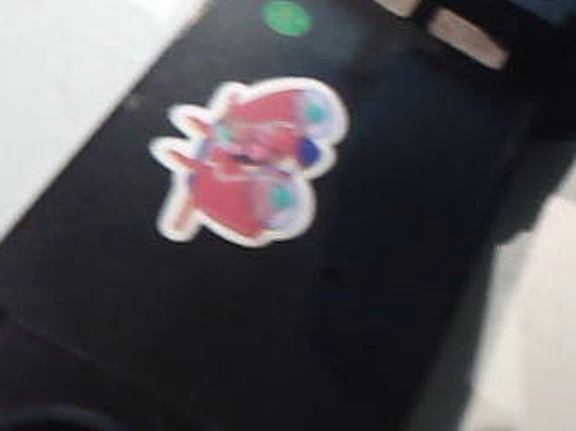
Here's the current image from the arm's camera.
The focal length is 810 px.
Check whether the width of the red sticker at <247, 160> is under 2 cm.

no

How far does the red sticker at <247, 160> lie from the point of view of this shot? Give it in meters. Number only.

0.163

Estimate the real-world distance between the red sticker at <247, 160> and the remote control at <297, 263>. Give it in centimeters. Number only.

2.4

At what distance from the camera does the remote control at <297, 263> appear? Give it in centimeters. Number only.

15.5

